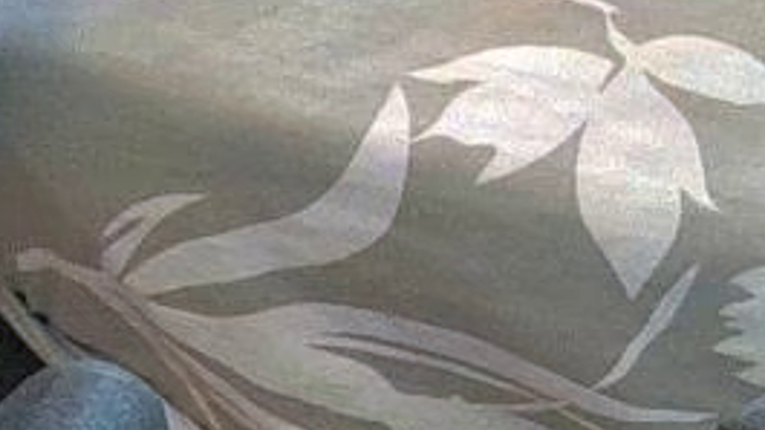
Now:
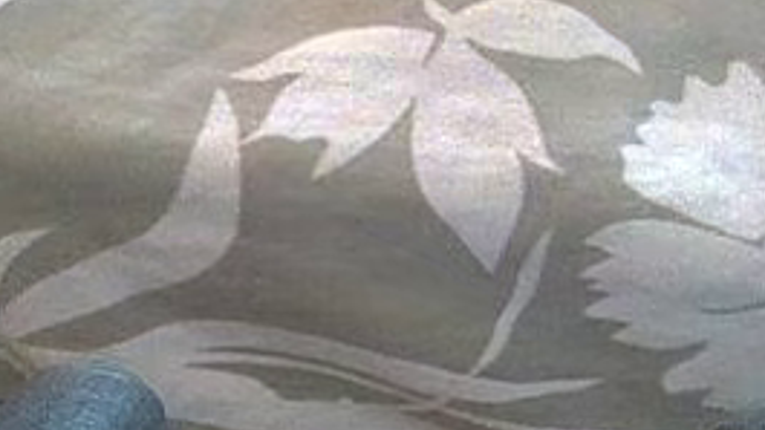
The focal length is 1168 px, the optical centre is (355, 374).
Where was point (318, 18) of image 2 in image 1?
[503, 31]
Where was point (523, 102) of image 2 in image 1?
[691, 139]
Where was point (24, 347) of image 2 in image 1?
[150, 305]
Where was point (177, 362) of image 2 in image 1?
[299, 341]
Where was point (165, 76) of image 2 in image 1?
[346, 66]
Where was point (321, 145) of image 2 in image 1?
[489, 153]
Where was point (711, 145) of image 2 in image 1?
out of view
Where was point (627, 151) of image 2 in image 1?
out of view
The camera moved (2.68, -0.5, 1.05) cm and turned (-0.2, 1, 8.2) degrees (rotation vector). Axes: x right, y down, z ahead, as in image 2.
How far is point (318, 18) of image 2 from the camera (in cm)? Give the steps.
In image 1: (503, 31)
Lens distortion: small
With the camera's turn undone = (503, 31) rotated by (0.2, -1, -8.2) degrees = (432, 11)
Disparity in x = 432 − 318 = 114 px
Pixels from centre = 432 − 355 = 77 px
Depth = (focal length × move right − pixels from centre × move ahead) / disparity = (1168 × 2.68 − 77 × 1.05) / 114 = (3130.24 − 80.85) / 114 = 3049.39 / 114 = 26.7 cm
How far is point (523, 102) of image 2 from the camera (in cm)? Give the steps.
In image 1: (691, 139)
Lens distortion: small
With the camera's turn undone = (691, 139) rotated by (0.2, -1, -8.2) degrees = (632, 92)
Disparity in x = 632 − 523 = 109 px
Pixels from centre = 632 − 355 = 277 px
Depth = (focal length × move right − pixels from centre × move ahead) / disparity = (1168 × 2.68 − 277 × 1.05) / 109 = (3130.24 − 290.85) / 109 = 2839.39 / 109 = 26.0 cm
